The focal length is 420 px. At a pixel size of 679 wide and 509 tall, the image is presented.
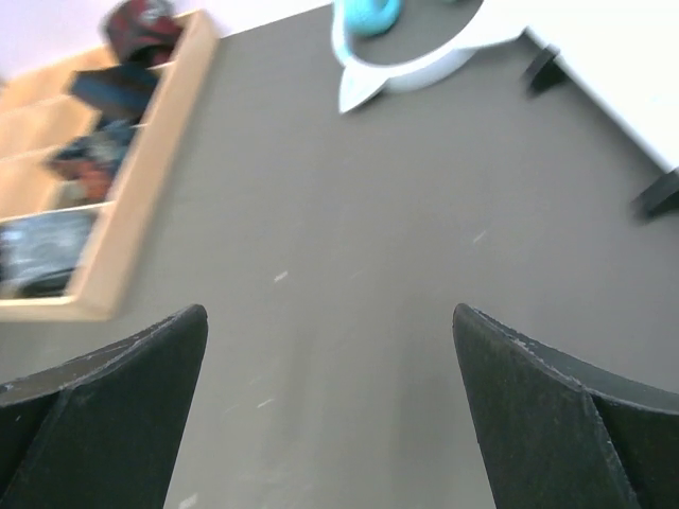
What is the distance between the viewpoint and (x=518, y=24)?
34.9 cm

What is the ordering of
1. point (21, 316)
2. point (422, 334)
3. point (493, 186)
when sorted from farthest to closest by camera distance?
point (21, 316), point (493, 186), point (422, 334)

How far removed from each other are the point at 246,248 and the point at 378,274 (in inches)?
5.46

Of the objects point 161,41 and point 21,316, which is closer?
point 21,316

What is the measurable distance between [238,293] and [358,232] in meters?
0.12

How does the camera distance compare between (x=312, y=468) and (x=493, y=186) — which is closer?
(x=312, y=468)

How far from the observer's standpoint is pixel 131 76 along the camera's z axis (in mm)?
505

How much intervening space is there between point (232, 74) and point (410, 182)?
33.5 cm

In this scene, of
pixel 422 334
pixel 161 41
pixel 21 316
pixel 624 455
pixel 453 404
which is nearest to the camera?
pixel 624 455

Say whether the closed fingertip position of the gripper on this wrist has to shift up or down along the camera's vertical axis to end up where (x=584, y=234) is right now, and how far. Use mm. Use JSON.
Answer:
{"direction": "up", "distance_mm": 36}

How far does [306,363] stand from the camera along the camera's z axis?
319 millimetres

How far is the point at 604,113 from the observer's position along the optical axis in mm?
319

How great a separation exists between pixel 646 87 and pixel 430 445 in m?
0.27

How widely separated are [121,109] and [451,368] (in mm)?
471

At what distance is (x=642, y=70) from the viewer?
27.5 centimetres

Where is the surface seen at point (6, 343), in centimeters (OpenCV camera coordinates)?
(-38.2, 9.8, 47.1)

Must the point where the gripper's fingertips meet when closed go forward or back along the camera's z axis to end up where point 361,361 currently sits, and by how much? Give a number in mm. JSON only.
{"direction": "forward", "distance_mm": 154}

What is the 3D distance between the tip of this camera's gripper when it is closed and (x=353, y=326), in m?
0.17

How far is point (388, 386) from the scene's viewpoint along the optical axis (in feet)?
0.94

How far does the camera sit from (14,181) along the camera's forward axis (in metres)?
0.58

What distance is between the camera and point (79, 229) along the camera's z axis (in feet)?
1.41

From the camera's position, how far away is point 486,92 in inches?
14.74

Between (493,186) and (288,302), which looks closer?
(493,186)

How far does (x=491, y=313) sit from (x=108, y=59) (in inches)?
26.22

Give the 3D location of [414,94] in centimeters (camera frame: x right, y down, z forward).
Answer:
(7.4, -16.1, 40.8)

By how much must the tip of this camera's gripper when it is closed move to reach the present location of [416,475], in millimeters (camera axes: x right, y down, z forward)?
(51, 114, 106)

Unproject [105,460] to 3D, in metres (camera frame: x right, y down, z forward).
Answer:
(-0.048, 0.041, 0.084)
